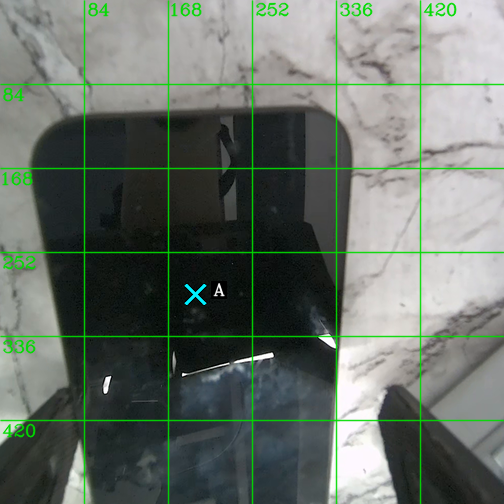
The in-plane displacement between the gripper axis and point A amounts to 7 mm left and 32 mm up.
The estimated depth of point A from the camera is 85 mm.
